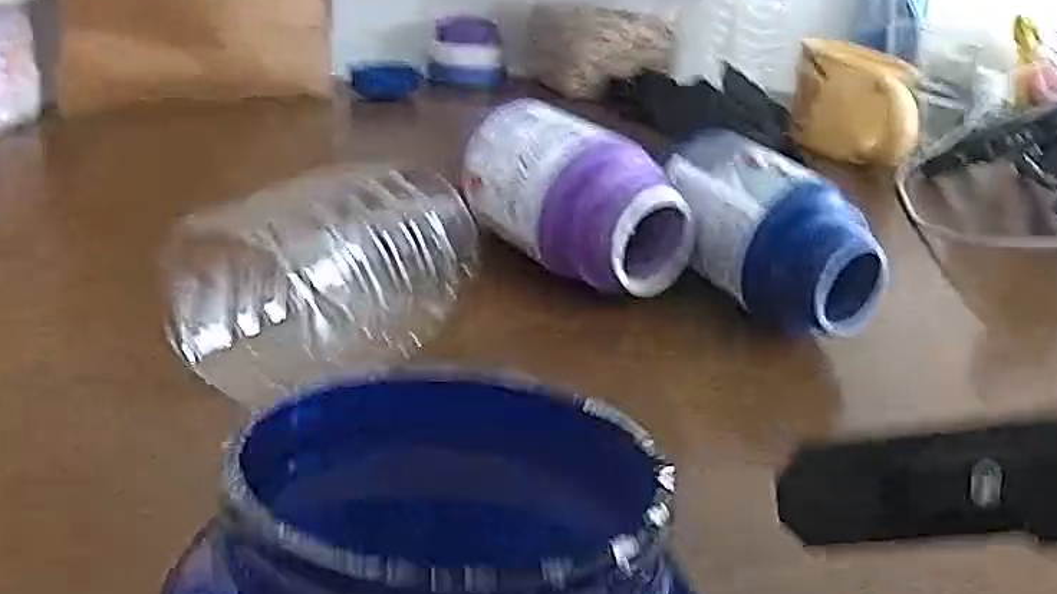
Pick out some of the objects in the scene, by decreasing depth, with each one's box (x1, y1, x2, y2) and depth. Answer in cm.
1. blue bottle cap: [350, 63, 424, 102]; 59.8 cm
2. purple and white bottle: [462, 100, 695, 297]; 31.9 cm
3. clear plastic jar: [162, 166, 480, 406]; 23.9 cm

